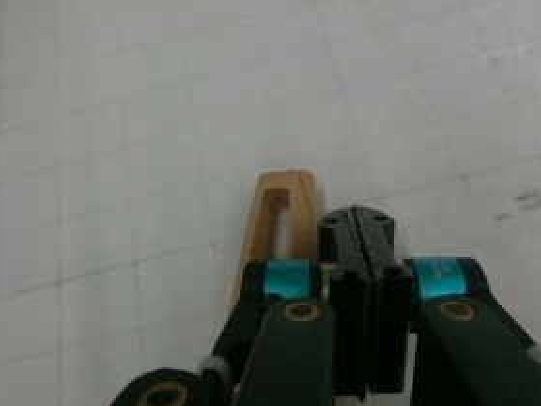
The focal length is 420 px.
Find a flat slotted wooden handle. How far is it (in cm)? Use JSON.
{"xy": [273, 221], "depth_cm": 10.7}
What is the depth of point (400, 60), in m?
0.133
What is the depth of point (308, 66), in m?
0.137
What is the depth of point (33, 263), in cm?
12.5
